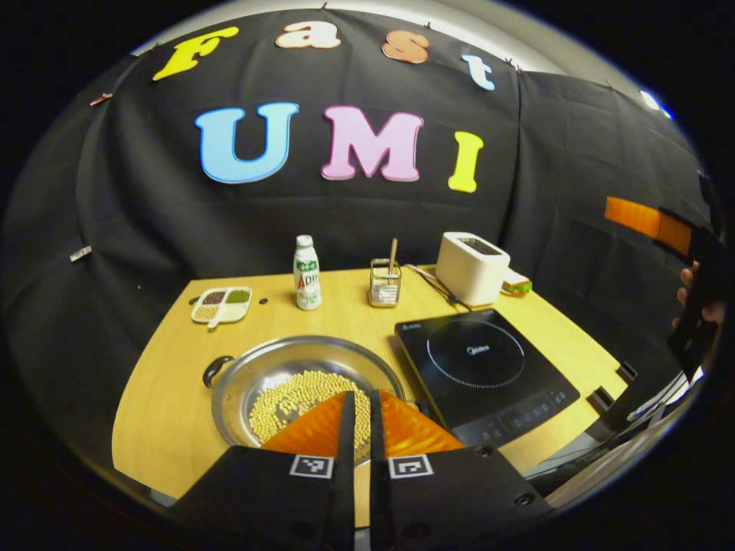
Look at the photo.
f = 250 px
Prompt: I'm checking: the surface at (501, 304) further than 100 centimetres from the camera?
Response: No

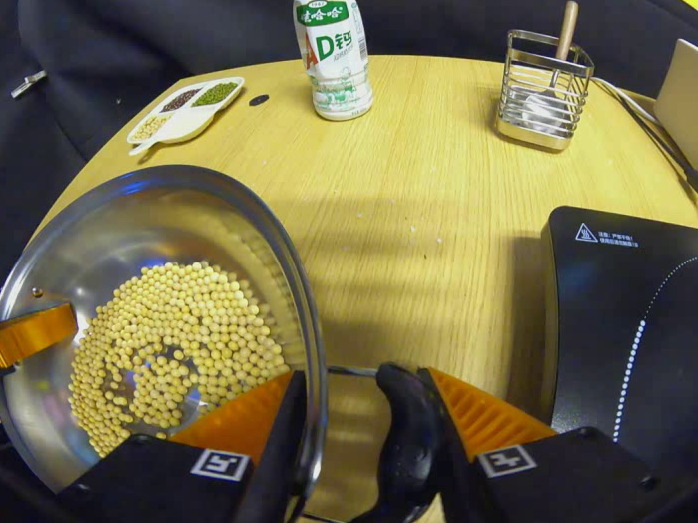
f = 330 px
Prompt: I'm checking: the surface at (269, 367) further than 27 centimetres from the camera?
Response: No

